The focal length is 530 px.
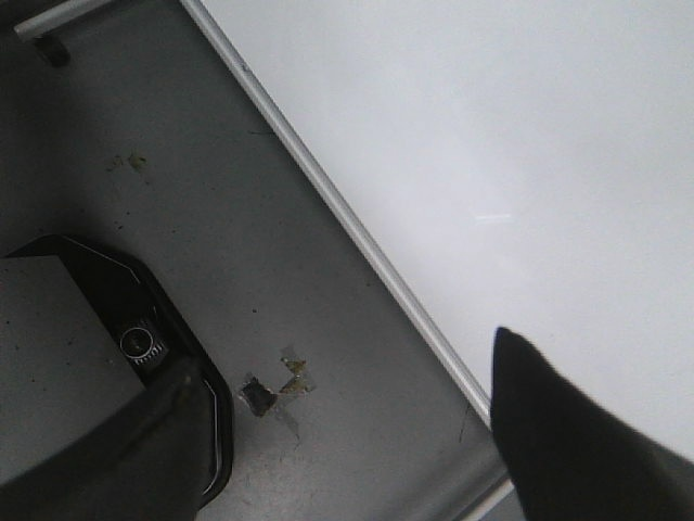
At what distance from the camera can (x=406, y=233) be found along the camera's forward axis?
39.7cm

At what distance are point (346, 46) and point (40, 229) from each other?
2.925 feet

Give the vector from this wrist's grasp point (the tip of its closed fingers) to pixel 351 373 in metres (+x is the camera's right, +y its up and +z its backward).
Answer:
(0.013, -0.220, -0.954)

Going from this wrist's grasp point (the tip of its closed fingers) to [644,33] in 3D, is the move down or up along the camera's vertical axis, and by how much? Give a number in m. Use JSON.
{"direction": "up", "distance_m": 0.135}

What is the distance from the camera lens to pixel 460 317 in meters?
0.39

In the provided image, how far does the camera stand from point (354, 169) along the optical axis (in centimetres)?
40.6

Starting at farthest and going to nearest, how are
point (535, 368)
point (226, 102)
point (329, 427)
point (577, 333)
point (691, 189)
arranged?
point (226, 102)
point (329, 427)
point (577, 333)
point (691, 189)
point (535, 368)

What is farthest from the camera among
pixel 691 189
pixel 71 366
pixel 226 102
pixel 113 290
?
pixel 226 102

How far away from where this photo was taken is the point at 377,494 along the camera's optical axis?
3.385 feet

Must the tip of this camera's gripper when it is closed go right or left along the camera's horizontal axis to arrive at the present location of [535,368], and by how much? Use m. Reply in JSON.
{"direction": "right", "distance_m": 0.033}

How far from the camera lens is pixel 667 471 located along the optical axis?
68 mm

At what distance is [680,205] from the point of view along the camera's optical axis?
0.28 meters

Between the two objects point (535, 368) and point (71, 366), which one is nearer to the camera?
point (535, 368)

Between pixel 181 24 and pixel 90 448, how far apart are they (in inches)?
50.08

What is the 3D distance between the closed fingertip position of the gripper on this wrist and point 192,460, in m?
0.04

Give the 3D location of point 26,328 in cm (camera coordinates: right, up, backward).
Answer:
(-38.7, -9.8, -65.7)

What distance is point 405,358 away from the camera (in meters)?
1.09

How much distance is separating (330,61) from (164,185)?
31.45 inches

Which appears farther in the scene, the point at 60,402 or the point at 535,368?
the point at 60,402

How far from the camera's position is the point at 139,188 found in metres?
1.09

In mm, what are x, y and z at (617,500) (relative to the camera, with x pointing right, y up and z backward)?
(34, -31, -66)

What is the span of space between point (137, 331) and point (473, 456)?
68.6cm

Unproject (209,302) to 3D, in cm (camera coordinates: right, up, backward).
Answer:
(-26.5, -10.7, -105.8)

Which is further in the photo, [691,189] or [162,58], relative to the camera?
[162,58]

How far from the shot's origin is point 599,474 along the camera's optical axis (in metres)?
0.07

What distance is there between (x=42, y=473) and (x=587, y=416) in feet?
0.26

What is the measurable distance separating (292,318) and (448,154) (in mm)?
773
